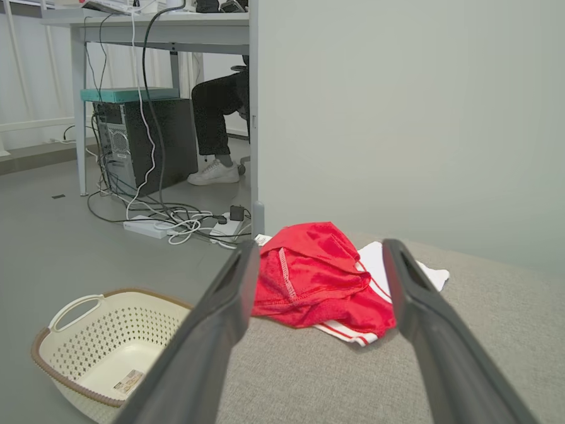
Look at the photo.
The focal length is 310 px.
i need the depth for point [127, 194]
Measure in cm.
Approximately 173.4 cm
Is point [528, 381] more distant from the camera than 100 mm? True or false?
True
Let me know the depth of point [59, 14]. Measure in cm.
Approximately 130.8 cm
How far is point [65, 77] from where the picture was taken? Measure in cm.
Approximately 241.3 cm
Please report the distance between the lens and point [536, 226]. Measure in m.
Approximately 0.640 m
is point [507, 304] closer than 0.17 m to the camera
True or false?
False
